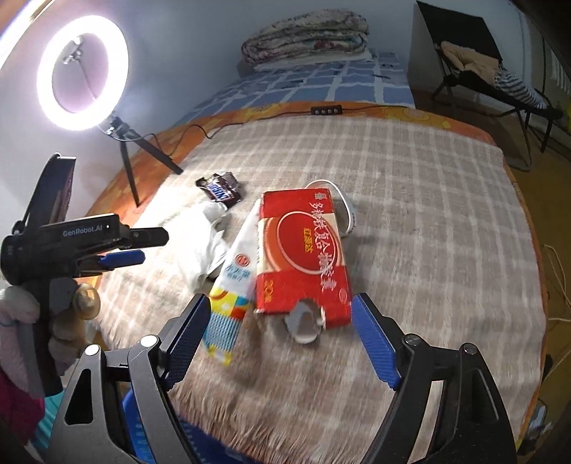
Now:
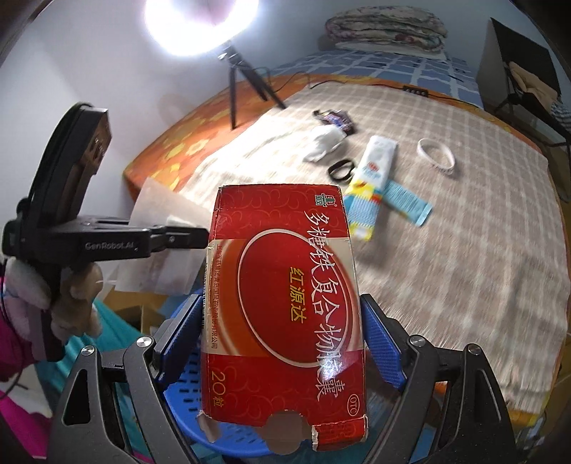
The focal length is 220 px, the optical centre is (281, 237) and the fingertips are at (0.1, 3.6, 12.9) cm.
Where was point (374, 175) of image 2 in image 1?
[242, 273]
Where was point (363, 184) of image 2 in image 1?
[223, 294]
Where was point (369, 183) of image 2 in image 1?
[231, 291]
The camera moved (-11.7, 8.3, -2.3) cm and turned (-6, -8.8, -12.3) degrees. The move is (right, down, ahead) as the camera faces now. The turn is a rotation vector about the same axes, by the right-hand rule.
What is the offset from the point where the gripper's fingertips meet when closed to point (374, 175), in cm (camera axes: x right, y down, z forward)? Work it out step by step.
Same point in image 1: (242, 273)
Lens distortion: too large to triangulate
Depth ≈ 23.3 cm
Right of the camera ≈ 10.9 cm
Down from the camera ≈ -7.3 cm
Offset = (right, down, depth) − fingertips = (10.9, -7.3, 23.3) − (0.1, 3.6, 12.9) = (10.8, -10.9, 10.4) cm
If I closed now, would that point be between the fingertips? no
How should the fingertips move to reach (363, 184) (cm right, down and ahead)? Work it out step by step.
Same point in image 1: (223, 294)
Lens distortion: too large to triangulate
Depth ≈ 22.2 cm
Right of the camera ≈ 9.0 cm
Down from the camera ≈ -5.7 cm
Offset = (right, down, depth) − fingertips = (9.0, -5.7, 22.2) − (0.1, 3.6, 12.9) = (8.9, -9.3, 9.3) cm
If I closed now, would that point be between the fingertips? no
